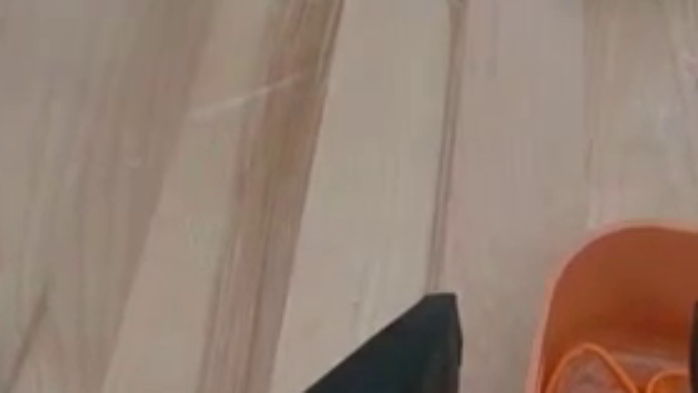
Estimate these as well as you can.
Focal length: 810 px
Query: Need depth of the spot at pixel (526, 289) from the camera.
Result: Depth: 0.252 meters.
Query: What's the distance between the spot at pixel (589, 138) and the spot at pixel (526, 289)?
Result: It's about 0.064 meters.
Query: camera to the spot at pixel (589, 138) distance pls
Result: 0.279 meters or so.
